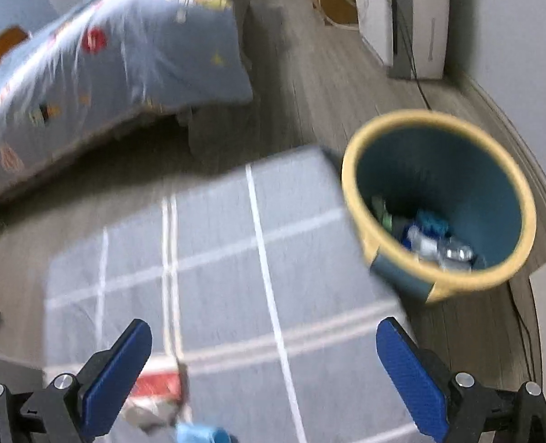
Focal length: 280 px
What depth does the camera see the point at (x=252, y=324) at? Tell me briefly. The distance between the lens and the point at (x=252, y=324) is 27.9cm.
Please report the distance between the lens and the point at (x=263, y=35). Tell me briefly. Measured from the camera, the point at (x=263, y=35) is 126.9cm away.
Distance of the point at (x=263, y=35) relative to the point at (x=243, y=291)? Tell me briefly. Straight-line distance, the point at (x=243, y=291) to the point at (x=263, y=35): 145.3cm.
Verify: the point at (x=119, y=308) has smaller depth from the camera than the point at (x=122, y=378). nope
